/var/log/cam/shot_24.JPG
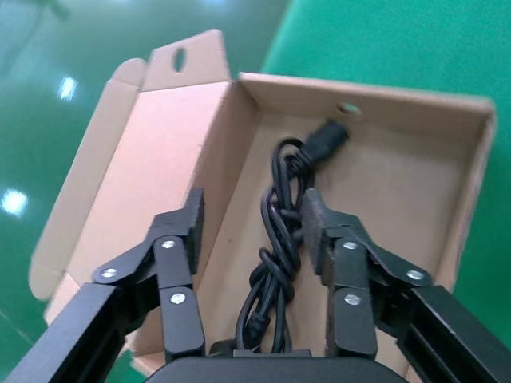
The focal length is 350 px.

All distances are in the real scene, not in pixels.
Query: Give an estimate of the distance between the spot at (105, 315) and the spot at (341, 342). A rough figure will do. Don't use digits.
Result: six centimetres
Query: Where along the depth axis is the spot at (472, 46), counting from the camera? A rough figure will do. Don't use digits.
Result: twenty-five centimetres
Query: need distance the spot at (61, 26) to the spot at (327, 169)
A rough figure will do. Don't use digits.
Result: forty-four centimetres
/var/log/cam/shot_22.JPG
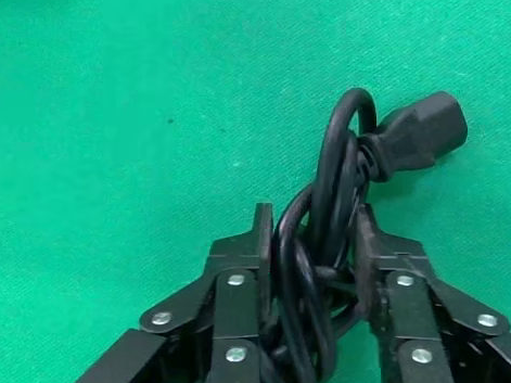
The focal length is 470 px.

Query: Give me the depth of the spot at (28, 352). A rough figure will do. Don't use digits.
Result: nineteen centimetres
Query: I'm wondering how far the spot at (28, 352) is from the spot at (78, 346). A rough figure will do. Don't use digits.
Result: two centimetres
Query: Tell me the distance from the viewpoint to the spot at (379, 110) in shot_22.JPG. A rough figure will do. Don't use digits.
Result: nineteen centimetres
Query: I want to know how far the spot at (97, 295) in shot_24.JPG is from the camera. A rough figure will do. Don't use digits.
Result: nine centimetres
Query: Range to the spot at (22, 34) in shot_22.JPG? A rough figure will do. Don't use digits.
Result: twenty-one centimetres
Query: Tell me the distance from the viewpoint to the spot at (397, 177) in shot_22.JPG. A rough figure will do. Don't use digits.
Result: eighteen centimetres
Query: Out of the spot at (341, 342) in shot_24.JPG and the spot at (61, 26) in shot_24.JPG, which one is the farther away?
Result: the spot at (61, 26) in shot_24.JPG
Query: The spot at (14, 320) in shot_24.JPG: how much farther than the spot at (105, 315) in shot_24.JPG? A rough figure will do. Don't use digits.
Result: twenty-nine centimetres
